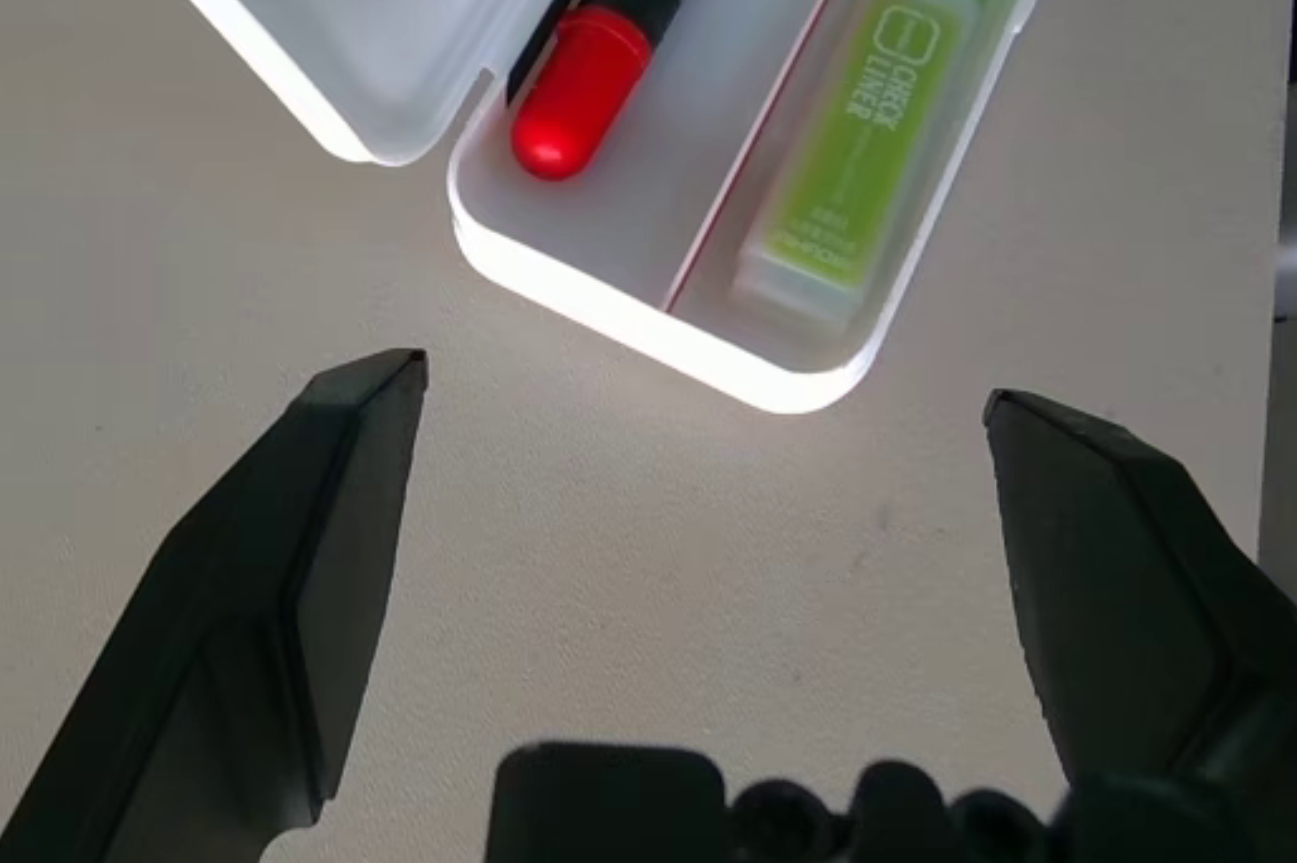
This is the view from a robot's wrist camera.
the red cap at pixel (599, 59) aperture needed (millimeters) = 16
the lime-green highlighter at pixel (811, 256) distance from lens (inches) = 7.2
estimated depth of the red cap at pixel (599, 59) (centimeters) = 19.0
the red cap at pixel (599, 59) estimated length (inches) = 1.4
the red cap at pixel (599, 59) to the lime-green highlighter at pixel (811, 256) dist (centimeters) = 5.5
